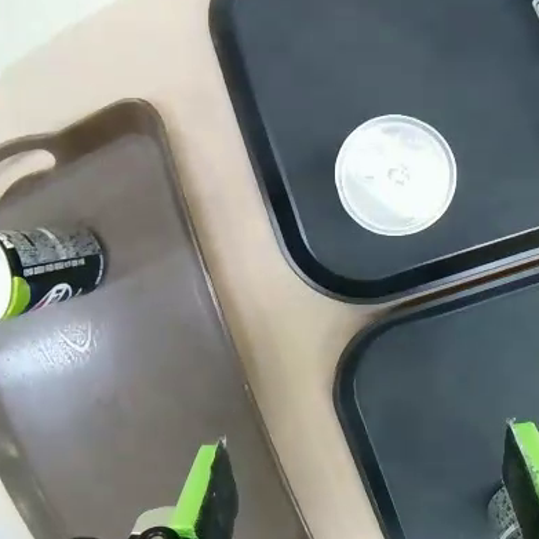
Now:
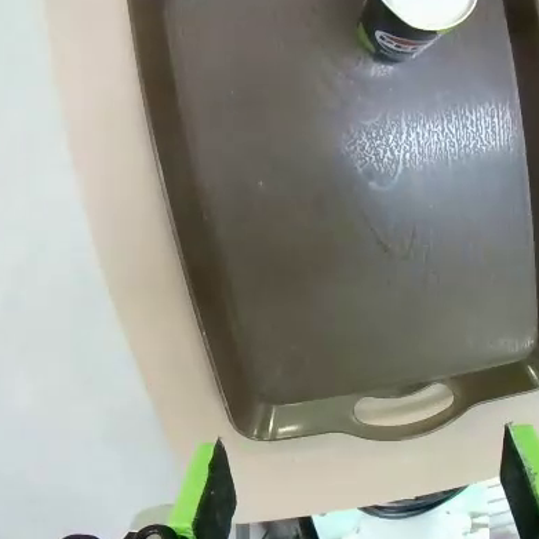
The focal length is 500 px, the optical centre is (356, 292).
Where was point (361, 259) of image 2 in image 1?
[115, 461]
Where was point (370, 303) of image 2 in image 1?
[133, 497]
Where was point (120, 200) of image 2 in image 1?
out of view
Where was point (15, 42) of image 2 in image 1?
out of view
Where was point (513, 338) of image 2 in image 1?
[275, 532]
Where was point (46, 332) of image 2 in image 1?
out of view
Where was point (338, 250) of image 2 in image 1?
[96, 453]
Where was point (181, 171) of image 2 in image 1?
out of view
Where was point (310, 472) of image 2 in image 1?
out of view
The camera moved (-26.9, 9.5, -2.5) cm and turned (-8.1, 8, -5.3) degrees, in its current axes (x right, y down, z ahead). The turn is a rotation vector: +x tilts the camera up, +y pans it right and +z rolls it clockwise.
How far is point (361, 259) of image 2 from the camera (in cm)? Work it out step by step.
Match in image 1: (115, 461)
Lens distortion: too large to triangulate
Depth ≈ 37.9 cm
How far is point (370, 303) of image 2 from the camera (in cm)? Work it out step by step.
Match in image 1: (133, 497)
Lens distortion: too large to triangulate
Depth ≈ 39.2 cm
